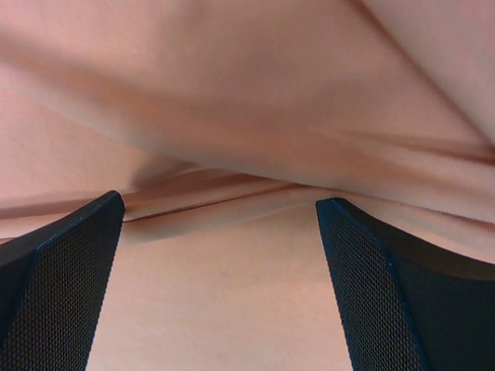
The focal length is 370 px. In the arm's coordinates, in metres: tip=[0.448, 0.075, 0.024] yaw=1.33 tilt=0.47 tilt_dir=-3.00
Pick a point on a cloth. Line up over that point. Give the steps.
Cloth: pixel (176, 69)
Where the gripper would land: (220, 189)
Offset right in the picture ≈ -0.015 m
Offset up in the picture ≈ 0.051 m
Picture right, in the arm's axes = (cos(yaw), sin(yaw)) = (cos(1.33), sin(1.33)) = (0.238, 0.971)
Picture up, in the arm's axes = (-sin(yaw), cos(yaw)) = (-0.971, 0.238)
Move = offset right × picture right + offset up × picture up = -0.015 × (0.238, 0.971) + 0.051 × (-0.971, 0.238) = (-0.053, -0.002) m
New position = tip + move = (0.448, 0.075) + (-0.053, -0.002) = (0.395, 0.073) m
Length of the move = √((-0.053)² + (-0.002)²) = 0.053 m
Lined up before the move (within 0.02 m)? 0.053 ≥ 0.02, so no
